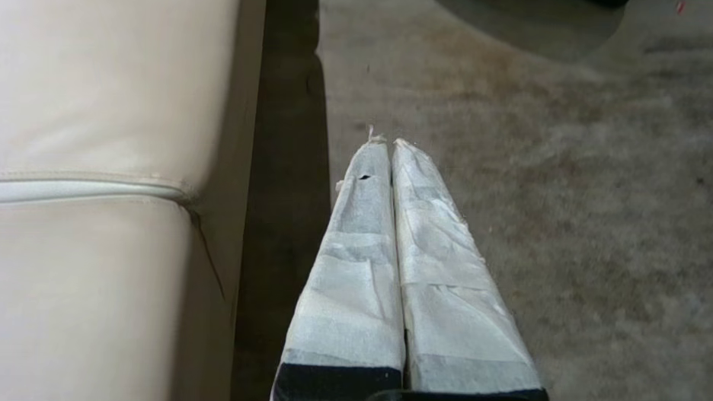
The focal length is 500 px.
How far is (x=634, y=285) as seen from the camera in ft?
2.712

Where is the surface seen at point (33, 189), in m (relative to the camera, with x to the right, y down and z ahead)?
(-0.249, -0.008, 0.369)

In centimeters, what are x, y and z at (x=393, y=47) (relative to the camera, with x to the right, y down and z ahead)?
(8.7, -36.8, 117.6)

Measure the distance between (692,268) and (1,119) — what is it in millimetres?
991

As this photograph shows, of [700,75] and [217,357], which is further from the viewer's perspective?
[700,75]

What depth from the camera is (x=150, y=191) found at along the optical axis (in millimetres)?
380

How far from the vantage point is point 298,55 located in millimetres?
1146

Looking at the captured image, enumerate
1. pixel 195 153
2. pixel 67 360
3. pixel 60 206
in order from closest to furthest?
pixel 67 360 < pixel 60 206 < pixel 195 153

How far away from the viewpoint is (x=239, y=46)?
54.3cm

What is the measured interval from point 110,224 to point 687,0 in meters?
1.585

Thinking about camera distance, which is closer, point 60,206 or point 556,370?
point 60,206

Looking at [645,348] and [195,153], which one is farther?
[645,348]

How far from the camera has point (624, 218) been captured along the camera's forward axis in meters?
0.904

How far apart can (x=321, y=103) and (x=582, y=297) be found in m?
0.619

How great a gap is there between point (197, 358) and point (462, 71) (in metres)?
0.939

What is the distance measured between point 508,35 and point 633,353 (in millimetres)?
792

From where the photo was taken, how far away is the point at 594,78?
113.8cm

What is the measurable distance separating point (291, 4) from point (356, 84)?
35.6cm

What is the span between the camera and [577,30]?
49.10 inches

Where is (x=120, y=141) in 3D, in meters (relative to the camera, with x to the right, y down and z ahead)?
(-0.196, -0.049, 0.401)

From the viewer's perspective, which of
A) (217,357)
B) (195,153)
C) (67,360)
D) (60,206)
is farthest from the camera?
(217,357)

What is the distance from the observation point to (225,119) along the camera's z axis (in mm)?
460

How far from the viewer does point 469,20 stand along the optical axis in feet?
4.123
